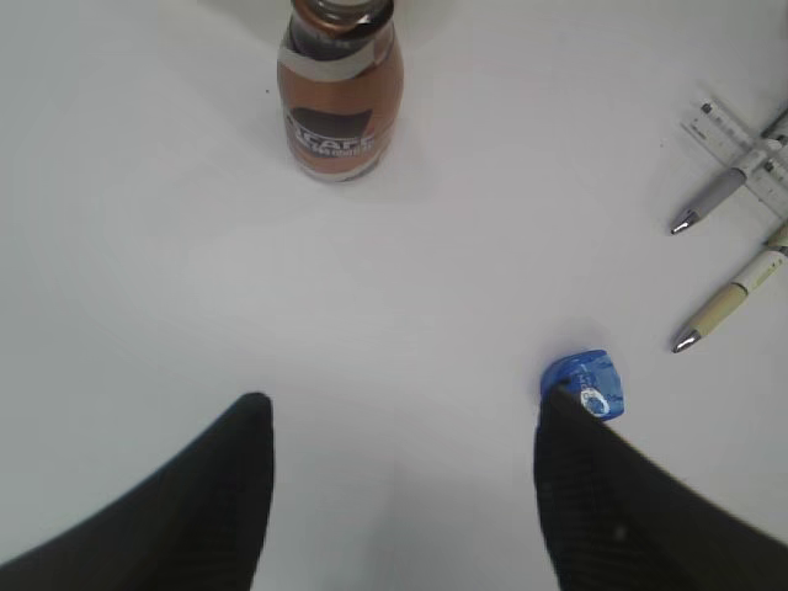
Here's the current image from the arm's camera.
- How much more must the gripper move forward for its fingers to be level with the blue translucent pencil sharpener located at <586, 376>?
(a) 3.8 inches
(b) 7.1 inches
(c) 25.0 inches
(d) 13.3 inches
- (b)
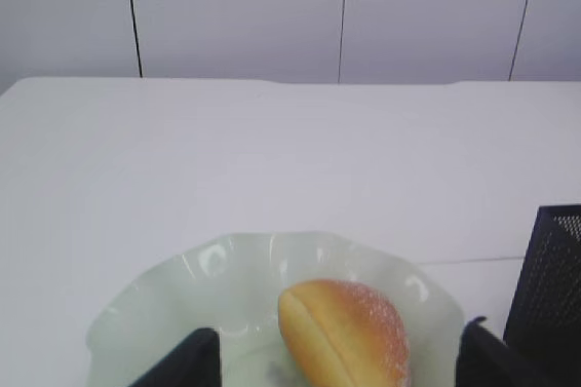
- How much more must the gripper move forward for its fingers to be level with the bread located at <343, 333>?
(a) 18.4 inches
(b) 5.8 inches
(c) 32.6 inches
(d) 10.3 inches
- (b)
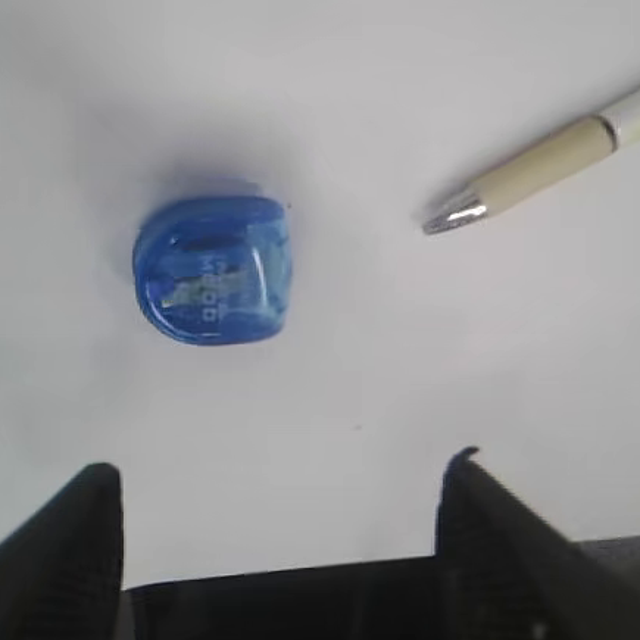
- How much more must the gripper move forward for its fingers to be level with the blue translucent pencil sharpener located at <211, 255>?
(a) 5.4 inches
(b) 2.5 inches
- (b)
